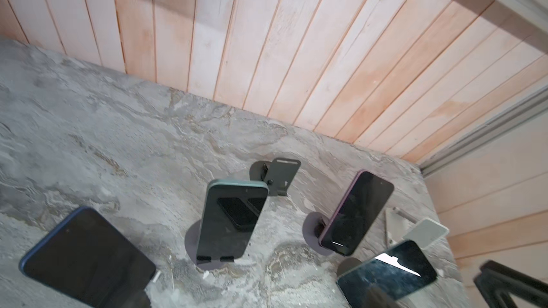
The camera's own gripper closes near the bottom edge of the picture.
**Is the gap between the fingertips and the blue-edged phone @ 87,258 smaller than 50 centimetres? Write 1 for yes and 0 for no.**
1

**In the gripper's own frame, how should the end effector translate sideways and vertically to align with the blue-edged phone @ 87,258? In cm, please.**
Left 17.8 centimetres and down 8.9 centimetres.

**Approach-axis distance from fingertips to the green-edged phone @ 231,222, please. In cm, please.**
Around 16.0 centimetres.

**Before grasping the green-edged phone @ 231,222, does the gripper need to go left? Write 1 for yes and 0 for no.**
1

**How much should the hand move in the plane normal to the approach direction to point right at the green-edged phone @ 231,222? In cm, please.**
Left 2.8 centimetres and down 8.2 centimetres.

